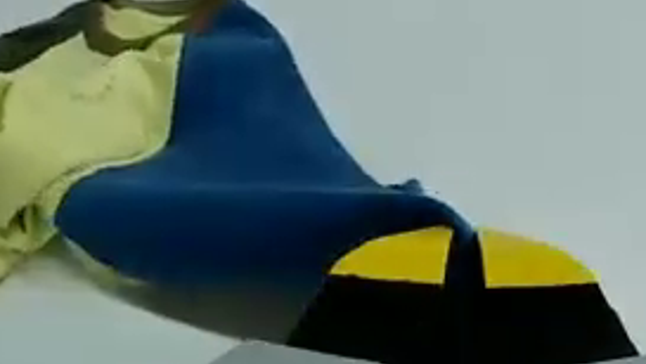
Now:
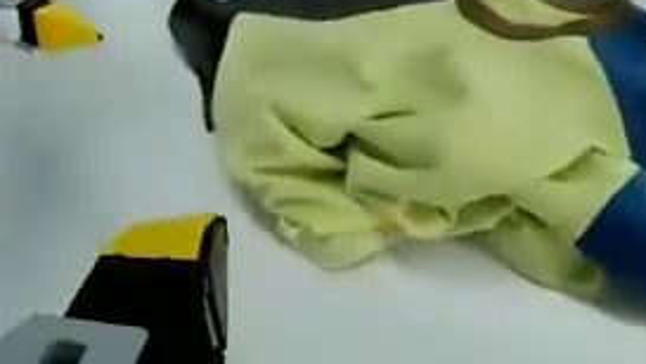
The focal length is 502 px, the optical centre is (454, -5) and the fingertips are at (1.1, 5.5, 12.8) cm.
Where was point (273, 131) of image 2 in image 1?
out of view
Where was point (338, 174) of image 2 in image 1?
out of view
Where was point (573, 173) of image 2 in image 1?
[81, 174]
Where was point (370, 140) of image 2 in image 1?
out of view
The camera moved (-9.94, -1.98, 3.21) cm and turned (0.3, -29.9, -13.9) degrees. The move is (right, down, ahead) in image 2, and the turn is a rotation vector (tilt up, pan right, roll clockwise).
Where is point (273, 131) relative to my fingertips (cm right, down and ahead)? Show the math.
Match in image 1: out of view, so can't triangulate
Depth ~ 22.7 cm
Right of the camera ~ -8.8 cm
Down from the camera ~ 6.6 cm
Offset = (right, down, depth) - fingertips = (-8.8, 6.6, 22.7) - (1.1, 5.5, 12.8) = (-9.9, 1.1, 9.9) cm
Between the fingers? no
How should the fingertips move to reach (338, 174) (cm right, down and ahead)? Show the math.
Match in image 1: out of view, so can't triangulate
Depth ~ 22.8 cm
Right of the camera ~ -5.6 cm
Down from the camera ~ 8.7 cm
Offset = (right, down, depth) - fingertips = (-5.6, 8.7, 22.8) - (1.1, 5.5, 12.8) = (-6.7, 3.2, 10.0) cm
Between the fingers? no
